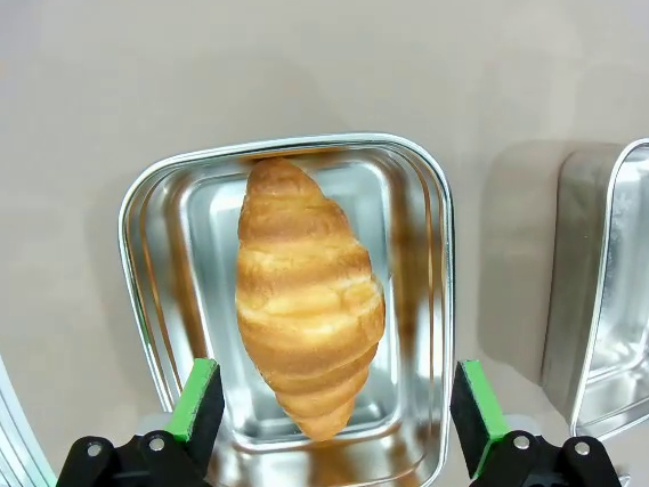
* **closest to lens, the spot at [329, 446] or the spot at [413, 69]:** the spot at [413, 69]
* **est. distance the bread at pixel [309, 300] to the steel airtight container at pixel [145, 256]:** 70 mm
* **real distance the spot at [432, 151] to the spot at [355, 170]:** 43 mm
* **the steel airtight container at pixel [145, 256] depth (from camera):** 158 mm
